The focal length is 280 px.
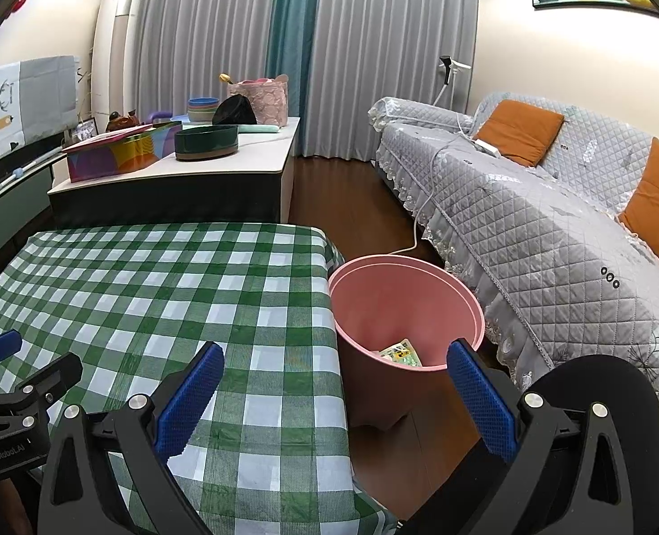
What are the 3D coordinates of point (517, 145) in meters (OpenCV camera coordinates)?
(0.923, -0.604, 1.025)

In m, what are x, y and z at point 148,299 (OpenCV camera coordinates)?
(-0.232, 0.040, 0.297)

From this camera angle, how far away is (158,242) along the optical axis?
40.5 cm

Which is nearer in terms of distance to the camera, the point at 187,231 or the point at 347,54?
the point at 187,231

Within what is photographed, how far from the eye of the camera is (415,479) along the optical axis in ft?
1.307

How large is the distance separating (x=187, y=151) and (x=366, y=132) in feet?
6.383

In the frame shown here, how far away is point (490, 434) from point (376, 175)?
201.0cm

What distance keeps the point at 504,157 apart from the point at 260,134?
113.1 centimetres

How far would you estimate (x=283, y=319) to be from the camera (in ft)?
0.980

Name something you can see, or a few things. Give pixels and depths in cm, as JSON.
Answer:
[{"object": "grey sofa", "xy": [559, 225], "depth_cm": 40.3}, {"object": "trash bin", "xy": [406, 314], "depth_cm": 52.3}]

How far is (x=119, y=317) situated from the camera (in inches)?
10.40

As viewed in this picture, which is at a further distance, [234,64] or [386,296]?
[234,64]

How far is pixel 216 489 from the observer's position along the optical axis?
0.466ft

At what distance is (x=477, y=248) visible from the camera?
679 mm

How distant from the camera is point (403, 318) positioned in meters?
0.529

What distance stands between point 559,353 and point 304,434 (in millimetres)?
485

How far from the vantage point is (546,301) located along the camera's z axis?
0.421 m

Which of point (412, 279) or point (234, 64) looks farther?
point (234, 64)
